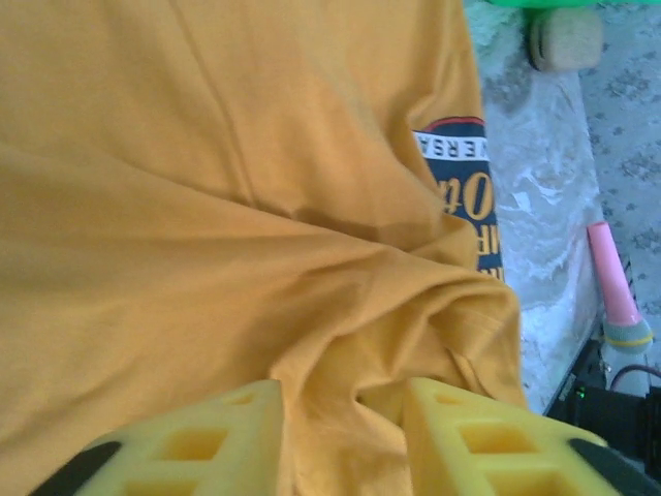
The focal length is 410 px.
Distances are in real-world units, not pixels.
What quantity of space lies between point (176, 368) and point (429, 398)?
4.60 inches

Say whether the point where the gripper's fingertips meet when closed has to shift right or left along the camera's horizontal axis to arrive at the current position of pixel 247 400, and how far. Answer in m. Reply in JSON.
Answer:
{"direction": "left", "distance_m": 0.019}

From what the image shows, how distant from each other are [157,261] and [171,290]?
0.012 meters

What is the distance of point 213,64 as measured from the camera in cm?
16.3

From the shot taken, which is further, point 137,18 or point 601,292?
point 601,292

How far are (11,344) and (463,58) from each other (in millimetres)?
324

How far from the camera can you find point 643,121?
54.6cm

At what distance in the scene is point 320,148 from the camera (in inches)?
7.22

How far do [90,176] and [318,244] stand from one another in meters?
0.090

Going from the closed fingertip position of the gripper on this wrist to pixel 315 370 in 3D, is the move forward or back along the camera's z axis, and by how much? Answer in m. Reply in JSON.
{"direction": "forward", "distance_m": 0.083}

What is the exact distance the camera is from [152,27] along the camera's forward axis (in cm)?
16.0

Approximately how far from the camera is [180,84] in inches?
6.45

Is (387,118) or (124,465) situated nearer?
(124,465)

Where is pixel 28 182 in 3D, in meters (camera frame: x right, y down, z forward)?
(-0.104, -0.022, 0.136)

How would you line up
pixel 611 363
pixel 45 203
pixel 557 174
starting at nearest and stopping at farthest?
pixel 45 203 < pixel 557 174 < pixel 611 363

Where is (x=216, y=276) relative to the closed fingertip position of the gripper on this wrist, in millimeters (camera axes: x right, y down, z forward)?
(-48, -24, 66)

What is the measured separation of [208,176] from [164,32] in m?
0.059

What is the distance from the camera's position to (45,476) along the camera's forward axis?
0.136 metres

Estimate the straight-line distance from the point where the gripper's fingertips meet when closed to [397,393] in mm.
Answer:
112

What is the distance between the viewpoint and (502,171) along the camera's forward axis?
0.361 metres

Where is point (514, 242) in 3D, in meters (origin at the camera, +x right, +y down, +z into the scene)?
(0.165, -0.006, 0.372)

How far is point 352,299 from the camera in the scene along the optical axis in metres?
0.171

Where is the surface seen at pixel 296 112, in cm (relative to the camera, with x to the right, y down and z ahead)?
(-1.7, -5.9, 17.6)

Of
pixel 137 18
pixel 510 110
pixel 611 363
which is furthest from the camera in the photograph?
pixel 611 363

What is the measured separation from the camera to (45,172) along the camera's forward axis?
0.456ft

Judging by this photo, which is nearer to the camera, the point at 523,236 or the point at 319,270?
the point at 319,270

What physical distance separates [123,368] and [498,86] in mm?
364
